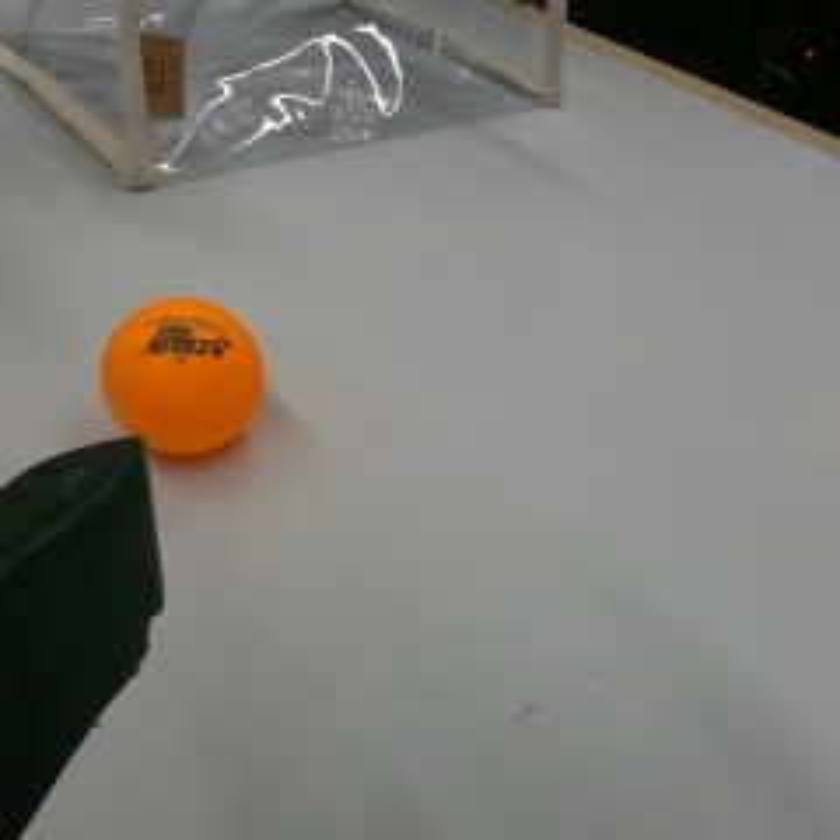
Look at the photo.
the orange ball at <180, 358> measured width	3.7 centimeters
